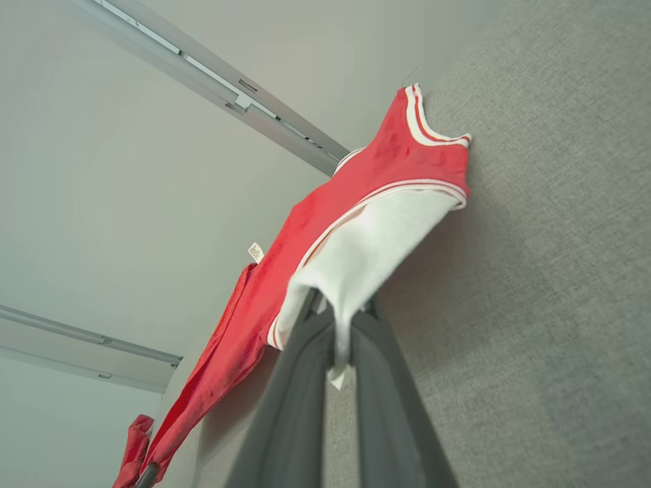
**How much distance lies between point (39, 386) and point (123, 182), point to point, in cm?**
70.0 cm

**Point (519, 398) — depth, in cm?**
14.3 cm

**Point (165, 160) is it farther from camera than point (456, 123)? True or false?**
true

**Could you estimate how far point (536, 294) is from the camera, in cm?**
15.7 cm

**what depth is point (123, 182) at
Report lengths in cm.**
72.7 cm

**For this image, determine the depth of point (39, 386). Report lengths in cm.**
93.6 cm

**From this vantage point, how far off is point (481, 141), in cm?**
23.7 cm

